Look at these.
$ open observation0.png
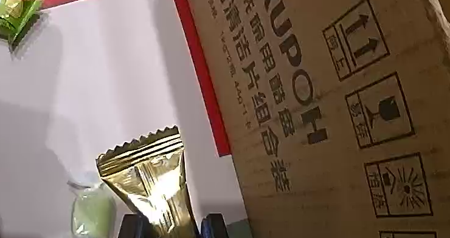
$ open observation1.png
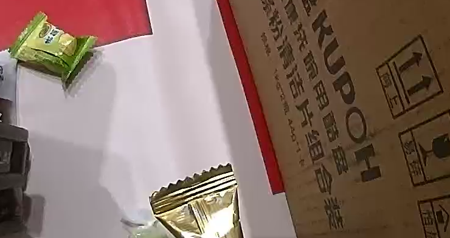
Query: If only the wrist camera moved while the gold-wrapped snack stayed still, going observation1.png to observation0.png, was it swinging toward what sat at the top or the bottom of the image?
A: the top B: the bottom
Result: B
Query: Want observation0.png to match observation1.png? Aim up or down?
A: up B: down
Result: A
